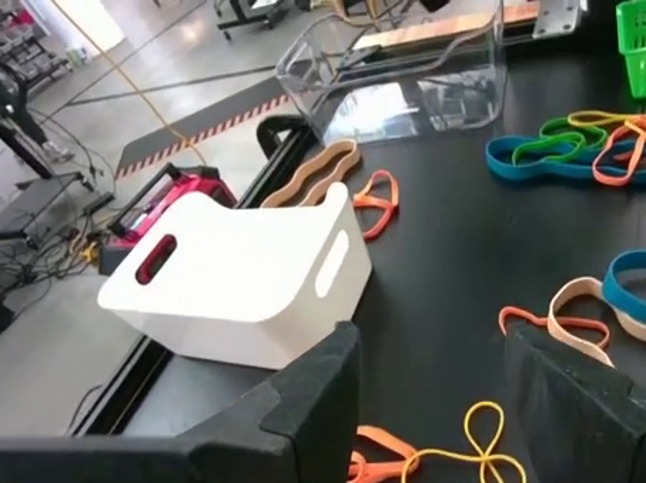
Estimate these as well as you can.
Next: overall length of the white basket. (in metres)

0.220 m.

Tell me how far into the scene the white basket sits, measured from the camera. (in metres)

0.438 m.

